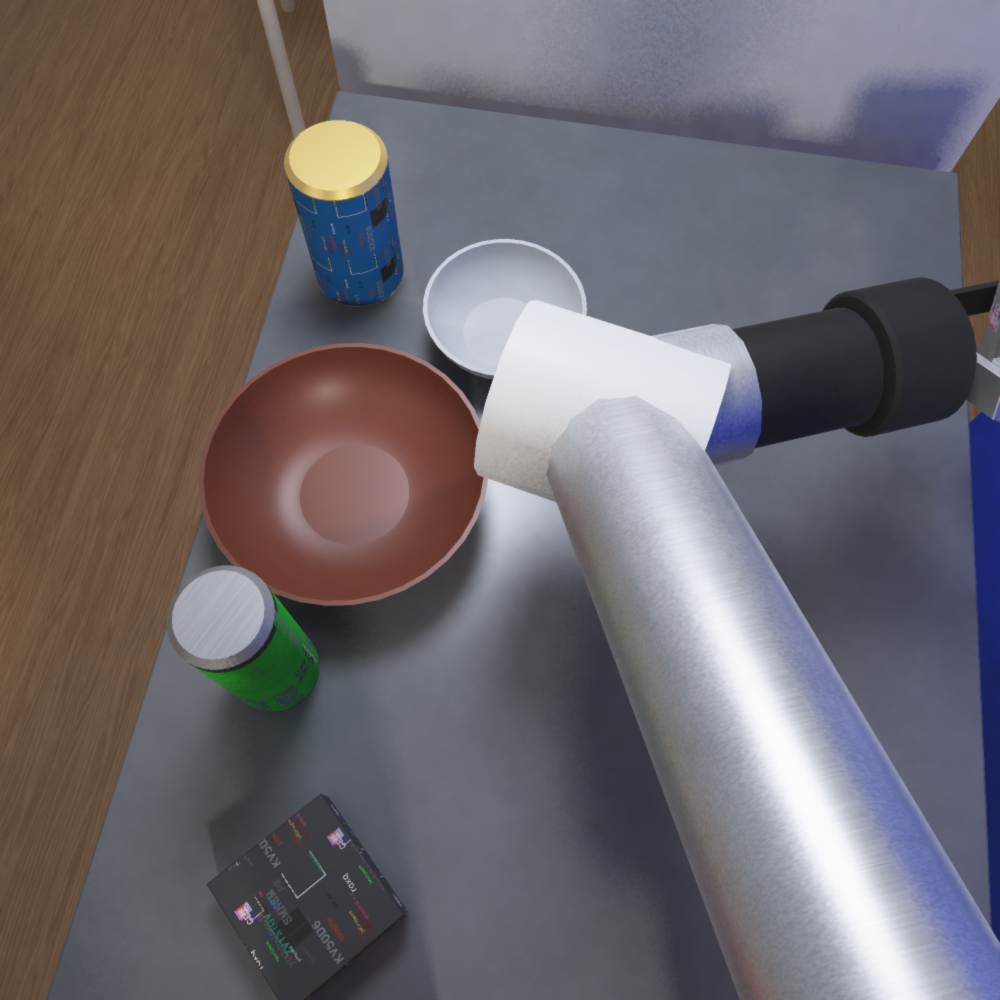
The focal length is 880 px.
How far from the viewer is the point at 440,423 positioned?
0.603 meters

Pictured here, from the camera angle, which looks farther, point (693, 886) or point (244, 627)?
point (693, 886)

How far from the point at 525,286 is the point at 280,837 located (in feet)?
1.346

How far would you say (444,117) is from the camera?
73.8 cm

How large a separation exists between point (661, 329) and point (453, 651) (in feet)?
0.937

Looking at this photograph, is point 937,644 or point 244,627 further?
point 937,644

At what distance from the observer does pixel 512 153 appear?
72.3cm

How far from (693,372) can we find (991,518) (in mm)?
739

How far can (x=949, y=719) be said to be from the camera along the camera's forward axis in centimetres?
55.0

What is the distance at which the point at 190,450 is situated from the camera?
154.7cm

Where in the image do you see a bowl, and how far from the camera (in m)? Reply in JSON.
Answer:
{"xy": [342, 474], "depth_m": 0.606}

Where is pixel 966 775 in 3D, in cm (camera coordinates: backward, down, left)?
(-53.7, 16.7, -28.3)

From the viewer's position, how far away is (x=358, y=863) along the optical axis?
0.490m

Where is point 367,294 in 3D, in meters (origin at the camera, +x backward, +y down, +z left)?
(-0.647, -0.150, 0.097)

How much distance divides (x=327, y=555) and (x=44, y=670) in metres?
1.041

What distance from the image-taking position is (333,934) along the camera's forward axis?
47.6 centimetres

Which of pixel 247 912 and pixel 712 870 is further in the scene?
pixel 247 912

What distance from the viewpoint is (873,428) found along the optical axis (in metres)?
0.469
